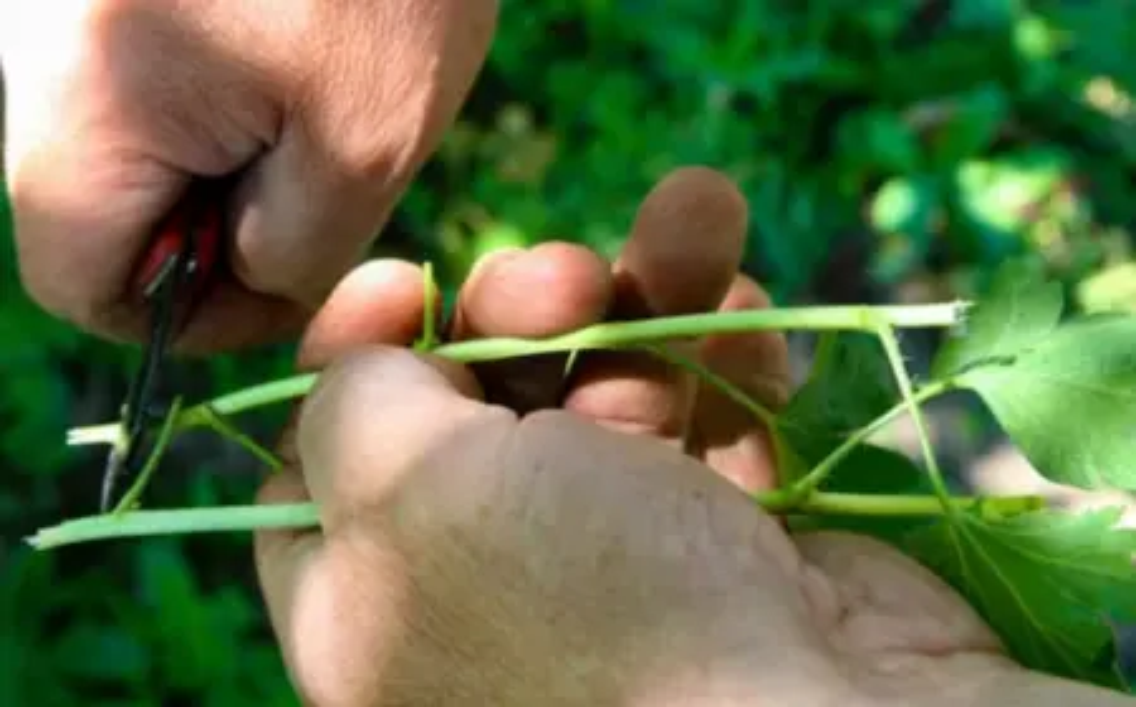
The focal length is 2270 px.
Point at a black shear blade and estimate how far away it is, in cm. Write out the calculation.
Pixel: (147, 374)
Edge pixels: (109, 508), (188, 238)
Size in the image = √((188 - 109)² + (508 - 238)²) = 281 px
Real size ≈ 5.6 cm
Distance from the camera = focal length × real size / size in the image = 2270 × 5.6 / 281 = 45.2 cm
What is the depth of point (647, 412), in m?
0.449
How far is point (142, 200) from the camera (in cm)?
44.8
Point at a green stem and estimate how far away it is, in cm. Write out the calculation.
Pixel: (309, 513)
Edge pixels: (36, 536), (1043, 498)
Size in the image = √((1043 - 36)² + (536 - 498)²) = 1008 px
Real size ≈ 19.2 cm
Distance from the camera = focal length × real size / size in the image = 2270 × 19.2 / 1008 = 43.2 cm
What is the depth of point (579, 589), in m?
0.352
